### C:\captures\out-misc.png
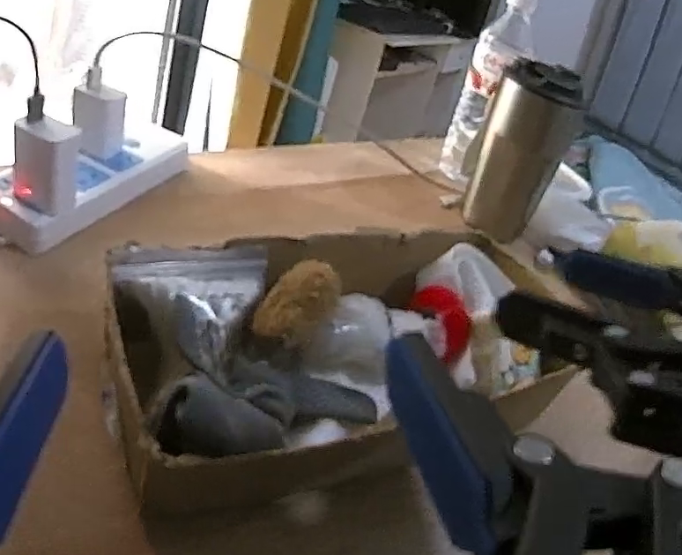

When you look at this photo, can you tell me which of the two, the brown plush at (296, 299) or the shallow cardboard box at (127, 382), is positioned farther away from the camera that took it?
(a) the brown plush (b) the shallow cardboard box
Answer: (a) the brown plush
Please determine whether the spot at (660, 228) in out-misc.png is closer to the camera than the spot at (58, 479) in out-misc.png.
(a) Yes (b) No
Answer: (b) No
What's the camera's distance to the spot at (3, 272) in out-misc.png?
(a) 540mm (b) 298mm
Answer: (b) 298mm
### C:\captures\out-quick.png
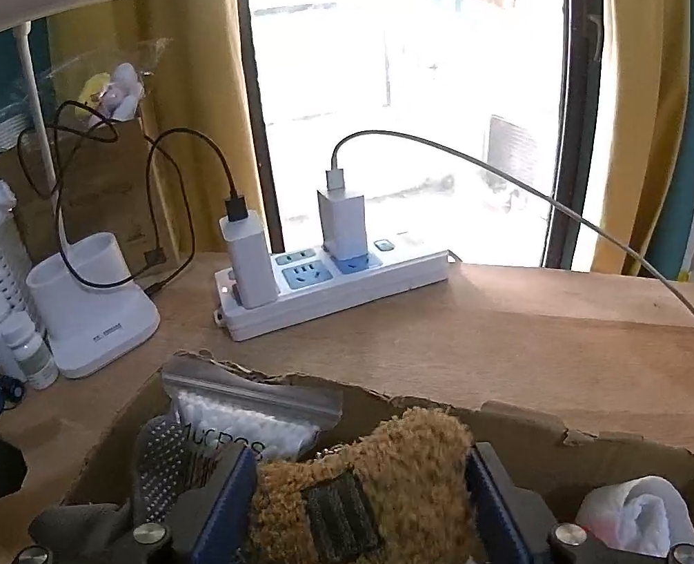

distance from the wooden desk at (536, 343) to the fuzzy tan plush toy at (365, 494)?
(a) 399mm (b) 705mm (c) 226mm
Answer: (c) 226mm
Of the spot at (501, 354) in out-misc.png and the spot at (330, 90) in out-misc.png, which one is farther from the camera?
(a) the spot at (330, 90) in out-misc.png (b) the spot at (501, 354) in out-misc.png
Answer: (a) the spot at (330, 90) in out-misc.png
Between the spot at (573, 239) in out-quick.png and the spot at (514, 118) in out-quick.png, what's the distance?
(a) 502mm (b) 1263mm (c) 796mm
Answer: (a) 502mm
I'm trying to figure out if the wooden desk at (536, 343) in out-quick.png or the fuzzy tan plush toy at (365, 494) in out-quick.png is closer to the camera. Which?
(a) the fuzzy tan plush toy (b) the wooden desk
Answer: (a) the fuzzy tan plush toy
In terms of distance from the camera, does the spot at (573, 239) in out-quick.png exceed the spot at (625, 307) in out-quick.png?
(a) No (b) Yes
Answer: (b) Yes
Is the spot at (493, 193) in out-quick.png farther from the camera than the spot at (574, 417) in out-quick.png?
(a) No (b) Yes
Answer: (b) Yes
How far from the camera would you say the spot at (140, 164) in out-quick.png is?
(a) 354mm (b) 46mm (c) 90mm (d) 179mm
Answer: (a) 354mm
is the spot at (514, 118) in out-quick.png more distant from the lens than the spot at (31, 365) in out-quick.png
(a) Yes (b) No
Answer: (a) Yes
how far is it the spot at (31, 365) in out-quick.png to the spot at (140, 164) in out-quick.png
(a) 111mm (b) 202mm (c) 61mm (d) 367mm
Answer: (b) 202mm
